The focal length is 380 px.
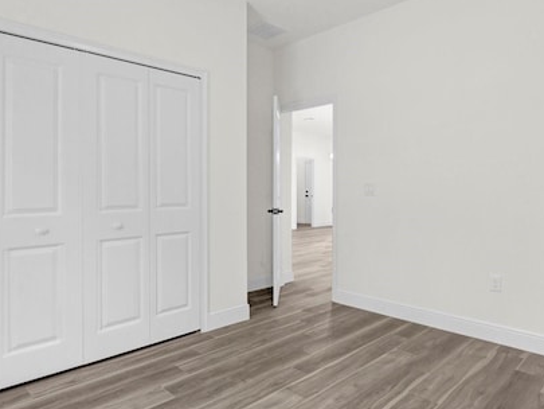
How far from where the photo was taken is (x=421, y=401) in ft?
7.44

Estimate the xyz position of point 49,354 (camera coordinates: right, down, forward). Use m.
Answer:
(-1.45, 0.97, 2.52)

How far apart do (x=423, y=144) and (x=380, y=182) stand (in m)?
0.56

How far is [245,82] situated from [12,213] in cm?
221

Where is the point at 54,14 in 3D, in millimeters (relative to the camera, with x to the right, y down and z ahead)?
(-1435, -1258, 2457)

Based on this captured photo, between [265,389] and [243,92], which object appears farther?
[243,92]

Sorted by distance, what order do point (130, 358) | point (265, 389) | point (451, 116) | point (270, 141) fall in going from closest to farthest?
point (265, 389) < point (130, 358) < point (451, 116) < point (270, 141)

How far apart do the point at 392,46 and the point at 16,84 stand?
322 centimetres

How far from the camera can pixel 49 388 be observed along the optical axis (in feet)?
7.88

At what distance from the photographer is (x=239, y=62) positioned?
3.57m

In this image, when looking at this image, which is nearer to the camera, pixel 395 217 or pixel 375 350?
pixel 375 350

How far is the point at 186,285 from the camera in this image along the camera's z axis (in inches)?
128

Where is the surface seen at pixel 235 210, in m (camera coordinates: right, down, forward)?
(-0.34, 0.05, 3.58)

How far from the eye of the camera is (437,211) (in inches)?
137

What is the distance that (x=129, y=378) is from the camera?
2.53m

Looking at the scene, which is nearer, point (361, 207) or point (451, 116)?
point (451, 116)

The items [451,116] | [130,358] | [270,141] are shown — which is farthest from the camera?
[270,141]

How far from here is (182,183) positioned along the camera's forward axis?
125 inches

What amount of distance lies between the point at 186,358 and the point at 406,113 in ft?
9.54

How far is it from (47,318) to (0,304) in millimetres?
292

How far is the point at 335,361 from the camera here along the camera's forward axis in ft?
9.16

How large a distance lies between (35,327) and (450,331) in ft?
10.6

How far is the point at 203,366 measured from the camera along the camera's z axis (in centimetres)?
270
